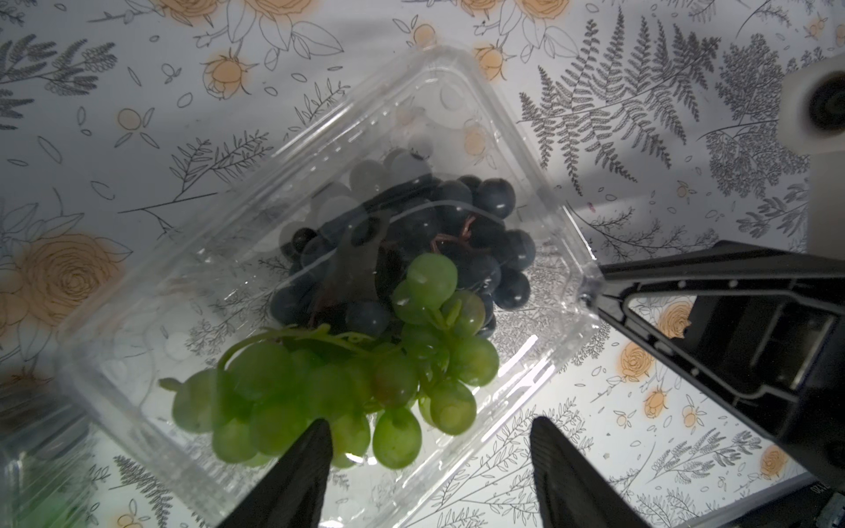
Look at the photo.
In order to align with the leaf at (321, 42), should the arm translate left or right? Measured against the claw, the leaf at (321, 42) lies left.
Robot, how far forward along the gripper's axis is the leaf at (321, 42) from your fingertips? Counting only the direction the gripper points, the leaf at (321, 42) is ahead of the jaw tips by 12.4 cm.
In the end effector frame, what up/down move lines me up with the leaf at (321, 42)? Looking through the wrist camera, the vertical separation between the gripper's forward line and the leaf at (321, 42) is 11.4 cm up.
